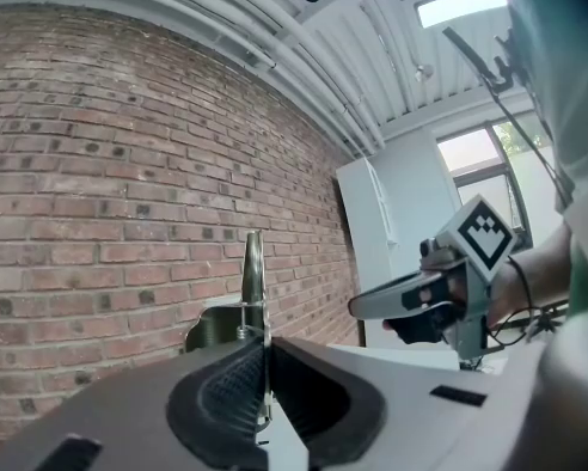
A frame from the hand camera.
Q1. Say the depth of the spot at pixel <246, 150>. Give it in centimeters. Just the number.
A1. 77.2

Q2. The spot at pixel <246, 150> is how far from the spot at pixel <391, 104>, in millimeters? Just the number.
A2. 2191

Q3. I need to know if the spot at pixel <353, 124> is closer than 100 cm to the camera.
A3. no

